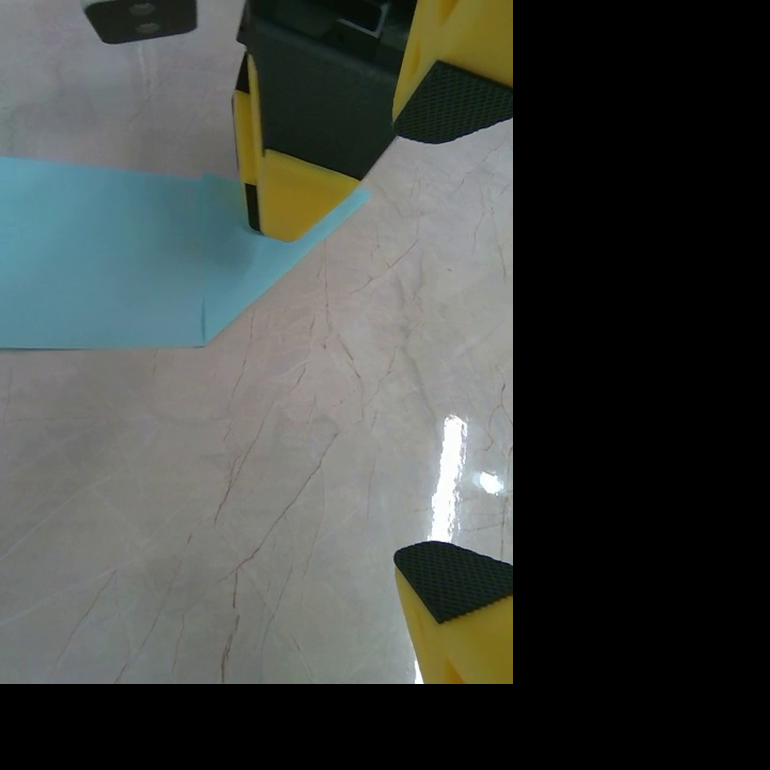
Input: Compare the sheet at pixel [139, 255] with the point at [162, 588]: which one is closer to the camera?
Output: Looks like the point at [162, 588].
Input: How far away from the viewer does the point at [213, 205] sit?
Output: 0.214 meters.
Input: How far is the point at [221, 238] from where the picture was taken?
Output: I'd say 0.201 meters.
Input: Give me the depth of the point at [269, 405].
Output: I'd say 0.161 meters.
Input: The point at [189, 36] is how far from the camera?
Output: It's 0.305 meters away.
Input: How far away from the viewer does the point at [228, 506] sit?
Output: Roughly 0.139 meters from the viewpoint.
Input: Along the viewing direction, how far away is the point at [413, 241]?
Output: I'd say 0.225 meters.
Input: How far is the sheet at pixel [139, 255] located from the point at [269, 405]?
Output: Close to 0.090 meters.
